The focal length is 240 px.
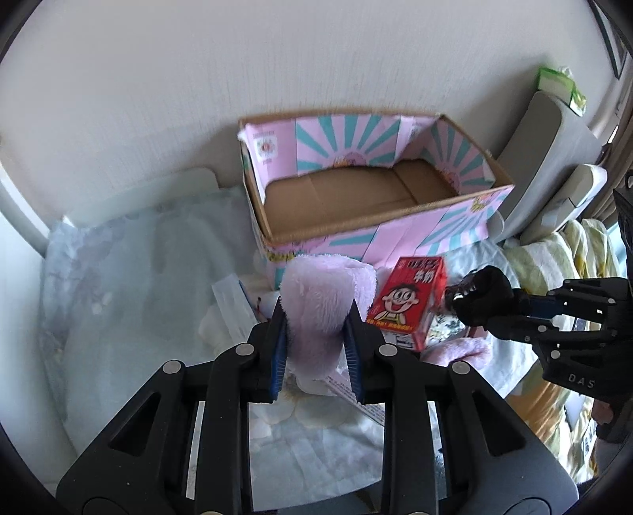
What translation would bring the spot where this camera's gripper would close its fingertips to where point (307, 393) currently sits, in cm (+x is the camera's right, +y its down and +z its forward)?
(-0.9, 9.9, 7.4)

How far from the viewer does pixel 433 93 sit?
285mm

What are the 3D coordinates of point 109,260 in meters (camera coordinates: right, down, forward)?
(-0.286, 0.011, 0.245)

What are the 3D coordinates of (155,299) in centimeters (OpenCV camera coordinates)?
(-18.6, 5.4, 23.2)

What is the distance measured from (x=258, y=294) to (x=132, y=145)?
24.8cm

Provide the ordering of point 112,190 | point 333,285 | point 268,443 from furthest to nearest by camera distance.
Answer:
point 112,190 > point 268,443 > point 333,285

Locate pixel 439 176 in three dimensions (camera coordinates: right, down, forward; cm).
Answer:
(21.1, -13.1, 36.6)

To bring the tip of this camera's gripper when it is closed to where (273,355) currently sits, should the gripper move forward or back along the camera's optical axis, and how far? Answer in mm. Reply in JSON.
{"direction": "back", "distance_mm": 50}

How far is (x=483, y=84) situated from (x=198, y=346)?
574 mm

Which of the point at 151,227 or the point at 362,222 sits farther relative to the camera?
the point at 151,227

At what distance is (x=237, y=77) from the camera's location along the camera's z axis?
21.0cm

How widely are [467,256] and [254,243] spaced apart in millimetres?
294

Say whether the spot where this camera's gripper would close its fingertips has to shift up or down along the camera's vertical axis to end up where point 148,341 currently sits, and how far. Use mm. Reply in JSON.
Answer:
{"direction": "down", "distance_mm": 62}

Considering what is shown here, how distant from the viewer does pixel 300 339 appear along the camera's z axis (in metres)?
0.10

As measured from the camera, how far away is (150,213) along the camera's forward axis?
290mm

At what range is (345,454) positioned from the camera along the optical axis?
0.17 meters

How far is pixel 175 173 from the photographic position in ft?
0.88

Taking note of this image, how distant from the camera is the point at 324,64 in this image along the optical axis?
0.766ft

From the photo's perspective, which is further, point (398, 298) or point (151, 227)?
point (151, 227)

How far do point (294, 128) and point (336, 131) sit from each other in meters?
0.06

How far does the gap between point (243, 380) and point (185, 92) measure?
11.04 inches

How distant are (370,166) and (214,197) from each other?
240 millimetres

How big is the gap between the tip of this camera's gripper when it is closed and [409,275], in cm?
12.2

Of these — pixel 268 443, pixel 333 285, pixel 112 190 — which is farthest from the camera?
pixel 112 190

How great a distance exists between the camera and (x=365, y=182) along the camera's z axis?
33.5 centimetres

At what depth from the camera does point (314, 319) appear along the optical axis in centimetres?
10.2
